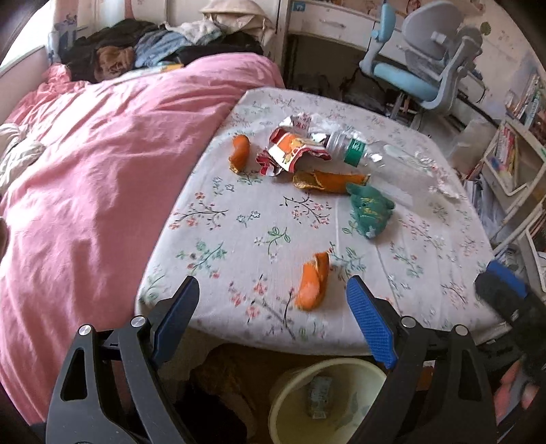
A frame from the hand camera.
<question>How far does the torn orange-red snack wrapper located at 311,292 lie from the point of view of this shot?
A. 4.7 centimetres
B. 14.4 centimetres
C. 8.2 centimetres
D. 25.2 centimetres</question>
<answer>B. 14.4 centimetres</answer>
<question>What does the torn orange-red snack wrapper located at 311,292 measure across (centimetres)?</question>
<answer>2.0 centimetres</answer>
